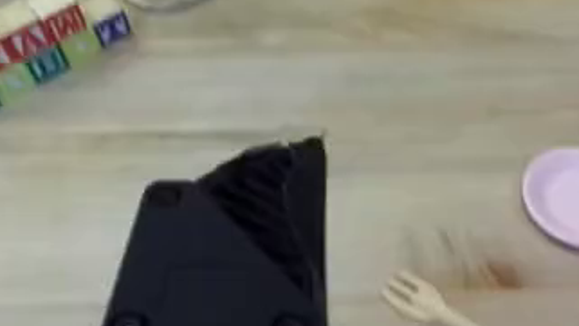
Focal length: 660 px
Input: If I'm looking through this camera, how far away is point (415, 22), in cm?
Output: Approximately 56.6 cm
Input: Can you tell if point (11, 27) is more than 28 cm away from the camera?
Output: Yep
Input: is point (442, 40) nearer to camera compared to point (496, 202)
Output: Nope
